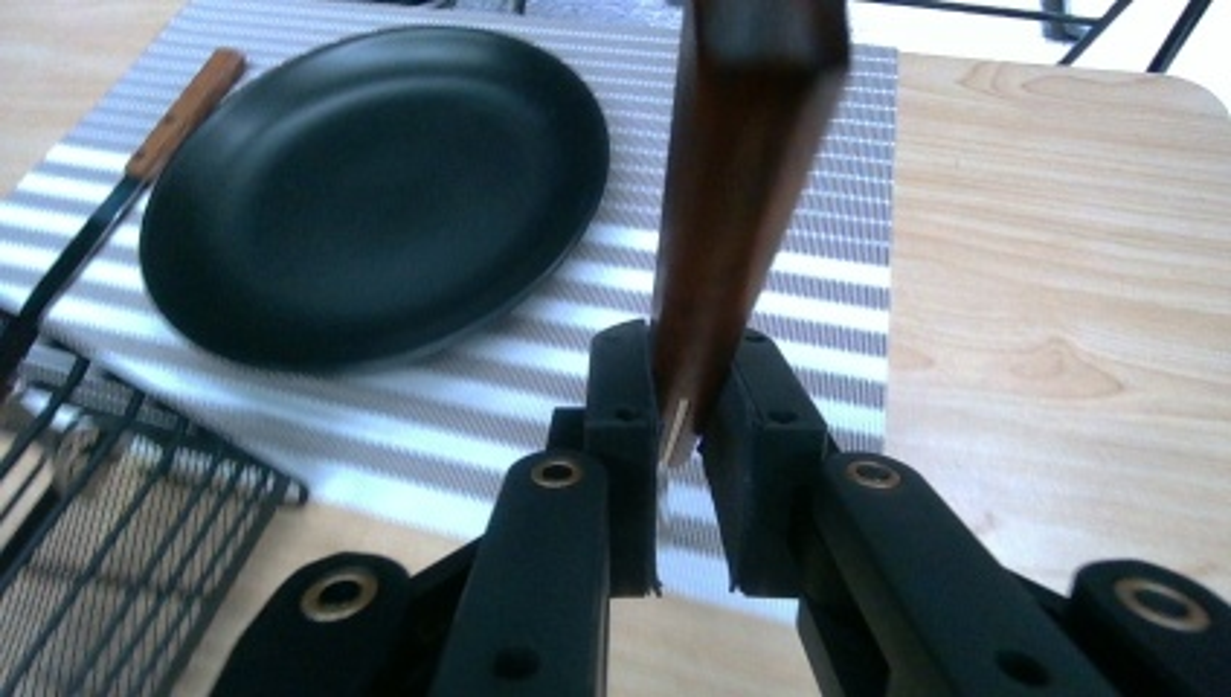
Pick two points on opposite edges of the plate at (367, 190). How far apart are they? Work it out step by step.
Physical size ~ 21.2 cm
Edge pixels: (156, 302), (590, 93)
Size in the image = sqrt((590 - 156)**2 + (302 - 93)**2) = 482 px
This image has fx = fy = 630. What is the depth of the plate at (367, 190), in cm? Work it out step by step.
Distance from the camera = focal length * physical size / size in the image = 630 * 21.2 / 482 = 27.7 cm
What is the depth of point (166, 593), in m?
0.224
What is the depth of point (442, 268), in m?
0.278
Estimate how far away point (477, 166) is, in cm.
30.6
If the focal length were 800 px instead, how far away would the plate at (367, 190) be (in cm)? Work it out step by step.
Distance from the camera = focal length * physical size / size in the image = 800 * 21.2 / 482 = 35.2 cm
